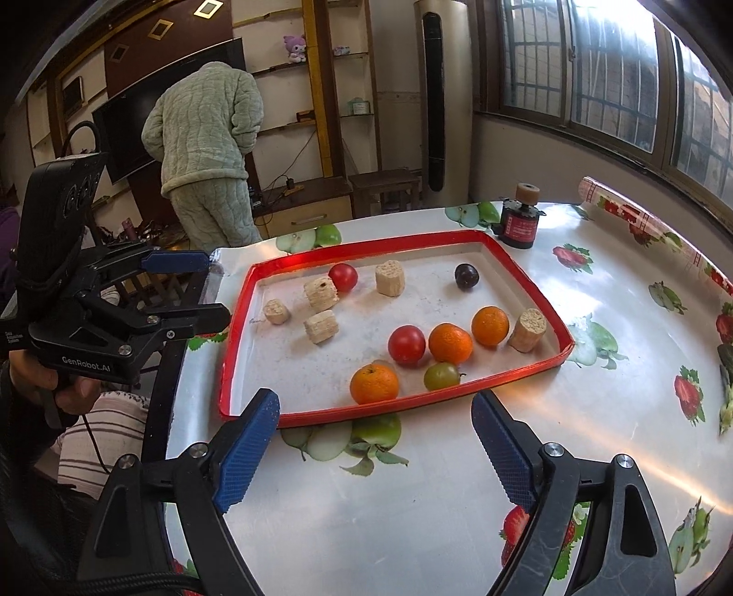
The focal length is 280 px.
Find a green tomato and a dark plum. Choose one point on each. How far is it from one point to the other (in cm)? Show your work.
Green tomato: at (442, 375), depth ~ 20.2 cm
Dark plum: at (466, 277), depth ~ 28.6 cm
Gap in the image plane ~ 9.6 cm
Depth gap = 28.6 - 20.2 = 8.4 cm
Total distance = sqrt(gap in the image plane**2 + depth gap**2) = sqrt(9.6**2 + 8.4**2) = 12.8 cm
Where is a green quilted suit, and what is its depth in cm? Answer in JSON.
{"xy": [205, 151], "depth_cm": 78.5}
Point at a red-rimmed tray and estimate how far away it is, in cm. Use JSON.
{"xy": [229, 366], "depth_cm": 21.6}
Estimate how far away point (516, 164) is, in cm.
145.1
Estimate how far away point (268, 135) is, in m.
1.611
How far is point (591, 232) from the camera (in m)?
0.399
